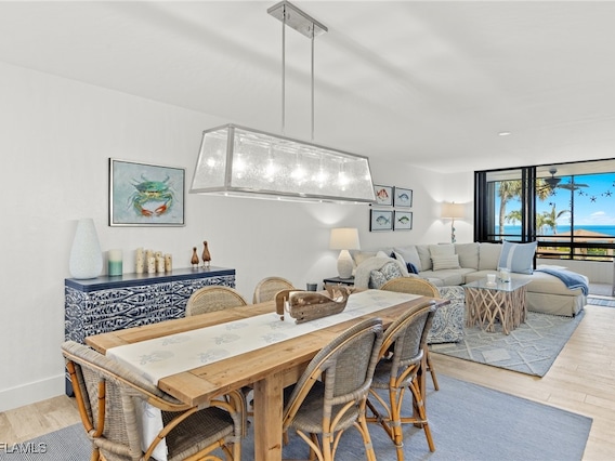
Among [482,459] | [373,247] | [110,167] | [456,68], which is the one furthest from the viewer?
[373,247]

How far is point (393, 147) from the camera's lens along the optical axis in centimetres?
560

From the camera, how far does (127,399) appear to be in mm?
1368

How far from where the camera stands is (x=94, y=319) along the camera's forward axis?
287 centimetres

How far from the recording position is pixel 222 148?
2.04 meters

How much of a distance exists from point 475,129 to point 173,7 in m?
3.61

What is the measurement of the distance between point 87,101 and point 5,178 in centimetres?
85

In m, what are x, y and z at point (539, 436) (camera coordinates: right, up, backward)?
(1.46, -1.29, -2.42)

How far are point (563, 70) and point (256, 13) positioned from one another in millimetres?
2196

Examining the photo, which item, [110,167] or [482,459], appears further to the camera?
[110,167]

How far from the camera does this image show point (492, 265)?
22.8 feet

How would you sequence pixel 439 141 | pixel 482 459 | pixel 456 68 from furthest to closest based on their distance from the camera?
pixel 439 141 → pixel 456 68 → pixel 482 459

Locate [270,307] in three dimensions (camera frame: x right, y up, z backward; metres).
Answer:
(-0.25, -0.51, -2.61)

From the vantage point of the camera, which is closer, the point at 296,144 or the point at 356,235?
the point at 296,144

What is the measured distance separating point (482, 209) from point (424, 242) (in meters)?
1.51

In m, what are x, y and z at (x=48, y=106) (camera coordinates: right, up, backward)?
(-1.96, 0.94, -3.02)

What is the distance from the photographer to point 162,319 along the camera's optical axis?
323 centimetres

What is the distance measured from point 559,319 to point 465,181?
3.76 m

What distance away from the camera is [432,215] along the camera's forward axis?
26.6ft

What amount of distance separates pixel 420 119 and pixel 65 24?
124 inches

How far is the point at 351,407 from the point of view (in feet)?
6.15

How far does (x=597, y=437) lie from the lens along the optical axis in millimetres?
2399
